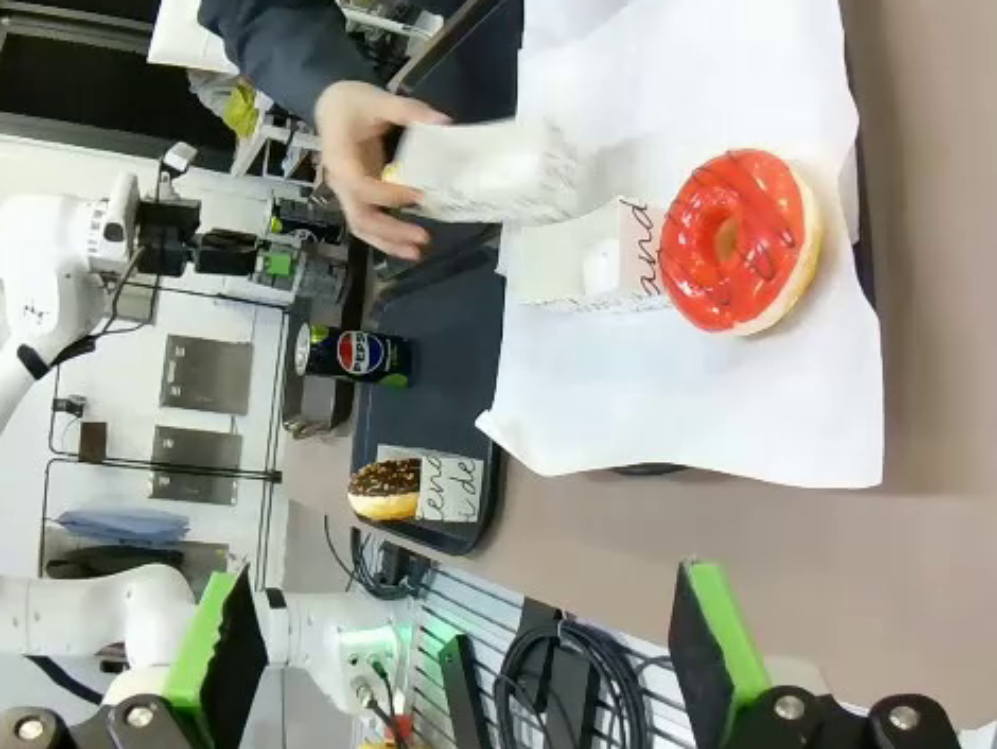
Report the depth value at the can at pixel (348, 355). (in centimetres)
About 75.8 cm
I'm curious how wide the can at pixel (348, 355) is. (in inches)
About 2.0 in
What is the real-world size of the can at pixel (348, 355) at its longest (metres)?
About 0.119 m
